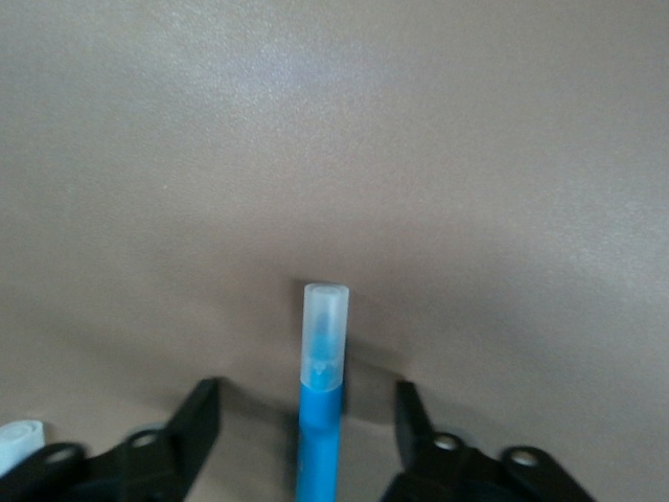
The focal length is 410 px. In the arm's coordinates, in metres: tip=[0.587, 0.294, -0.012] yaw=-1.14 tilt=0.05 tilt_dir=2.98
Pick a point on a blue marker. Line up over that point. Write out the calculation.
Blue marker: pixel (319, 418)
Spot straight below the gripper: (310, 400)
Offset right in the image ≈ 0.005 m
Offset up in the image ≈ 0.003 m
Image right, in the arm's axes = (cos(yaw), sin(yaw)) = (cos(-1.14), sin(-1.14)) = (0.418, -0.909)
Image up, in the arm's axes = (-sin(yaw), cos(yaw)) = (0.909, 0.418)
Move = offset right × image right + offset up × image up = 0.005 × (0.418, -0.909) + 0.003 × (0.909, 0.418) = (0.005, -0.003) m
New position = tip + move = (0.587, 0.294) + (0.005, -0.003) = (0.592, 0.291) m
Length of the move = √(0.005² + (-0.003)²) = 0.006 m
Already lined up (within 0.02 m)? 0.006 < 0.02, so yes
